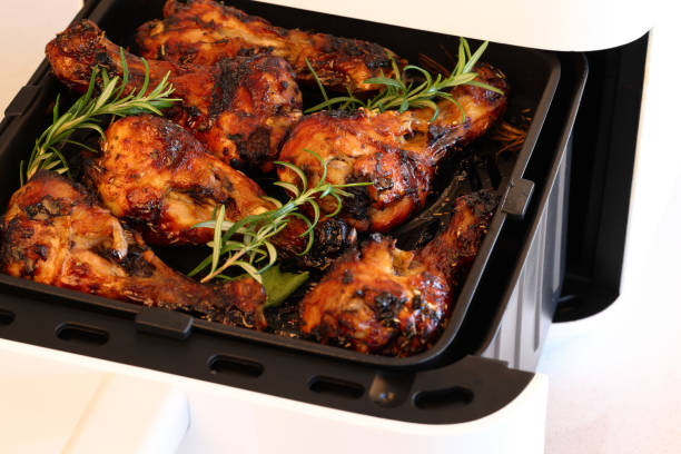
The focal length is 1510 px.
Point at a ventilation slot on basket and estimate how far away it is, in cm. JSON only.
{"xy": [443, 397], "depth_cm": 62.4}
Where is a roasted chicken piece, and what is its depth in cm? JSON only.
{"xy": [190, 190], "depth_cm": 71.5}
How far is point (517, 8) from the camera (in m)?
0.73
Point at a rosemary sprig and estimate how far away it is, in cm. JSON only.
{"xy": [412, 91], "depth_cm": 75.6}
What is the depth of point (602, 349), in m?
0.91
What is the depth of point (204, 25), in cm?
80.4
